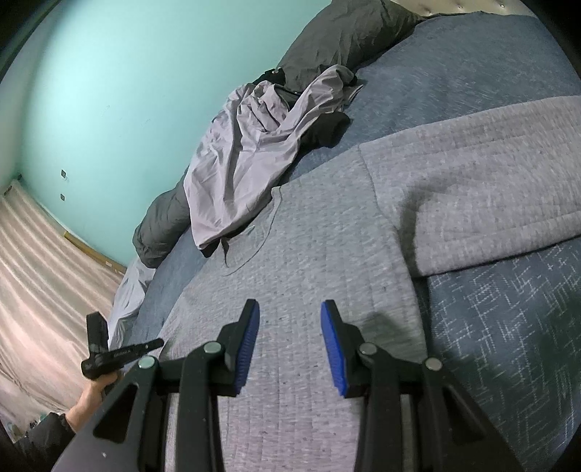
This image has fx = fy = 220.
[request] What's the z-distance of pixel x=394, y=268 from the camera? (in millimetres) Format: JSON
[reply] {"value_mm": 139}
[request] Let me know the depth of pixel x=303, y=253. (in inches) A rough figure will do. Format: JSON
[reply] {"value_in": 9}
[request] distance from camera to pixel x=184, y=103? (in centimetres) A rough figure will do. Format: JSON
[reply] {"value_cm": 85}
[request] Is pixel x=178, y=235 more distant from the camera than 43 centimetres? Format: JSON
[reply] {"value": true}
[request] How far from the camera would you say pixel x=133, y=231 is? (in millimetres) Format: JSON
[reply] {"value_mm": 1358}
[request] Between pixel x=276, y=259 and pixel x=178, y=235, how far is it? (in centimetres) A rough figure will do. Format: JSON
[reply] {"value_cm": 91}
